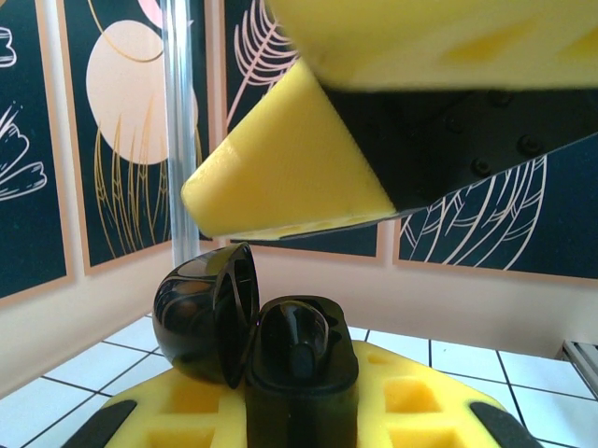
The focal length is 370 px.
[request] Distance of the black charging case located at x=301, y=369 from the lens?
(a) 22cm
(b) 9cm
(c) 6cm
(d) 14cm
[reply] c
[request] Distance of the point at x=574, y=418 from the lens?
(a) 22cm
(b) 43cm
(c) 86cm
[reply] b
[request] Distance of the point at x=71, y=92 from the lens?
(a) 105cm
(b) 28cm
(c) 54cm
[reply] c
